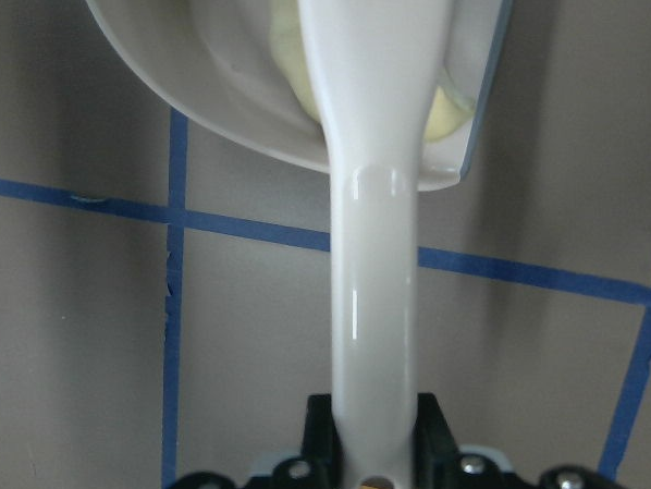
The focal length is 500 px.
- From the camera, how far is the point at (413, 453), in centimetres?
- I'd estimate 13.3 cm.
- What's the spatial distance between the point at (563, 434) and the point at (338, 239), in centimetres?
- approx 20.2 cm
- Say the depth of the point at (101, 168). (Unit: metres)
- It's roughly 0.291 m from the lens.
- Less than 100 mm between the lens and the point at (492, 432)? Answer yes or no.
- No.
